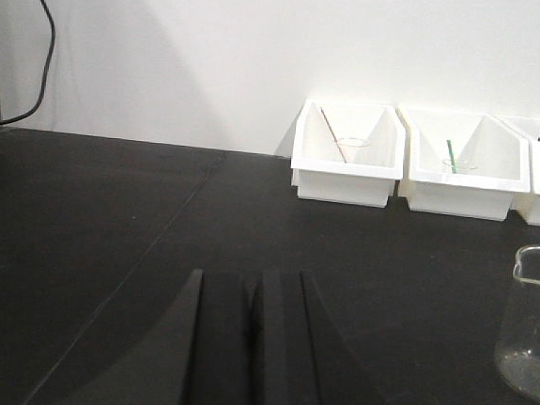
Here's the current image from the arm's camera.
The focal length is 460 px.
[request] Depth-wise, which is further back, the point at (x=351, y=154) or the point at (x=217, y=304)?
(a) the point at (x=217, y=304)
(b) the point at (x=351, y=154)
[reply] b
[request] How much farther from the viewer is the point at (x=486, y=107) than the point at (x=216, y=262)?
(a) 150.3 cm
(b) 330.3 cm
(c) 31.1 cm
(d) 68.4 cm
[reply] c
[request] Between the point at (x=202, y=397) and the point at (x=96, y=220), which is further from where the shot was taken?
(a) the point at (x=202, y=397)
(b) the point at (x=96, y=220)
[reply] b
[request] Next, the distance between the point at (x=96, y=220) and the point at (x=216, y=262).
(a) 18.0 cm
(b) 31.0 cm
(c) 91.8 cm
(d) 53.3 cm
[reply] a
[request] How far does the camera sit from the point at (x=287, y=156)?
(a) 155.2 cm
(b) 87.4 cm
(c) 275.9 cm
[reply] b
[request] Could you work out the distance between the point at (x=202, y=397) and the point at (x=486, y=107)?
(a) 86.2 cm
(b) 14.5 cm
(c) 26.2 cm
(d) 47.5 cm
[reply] a
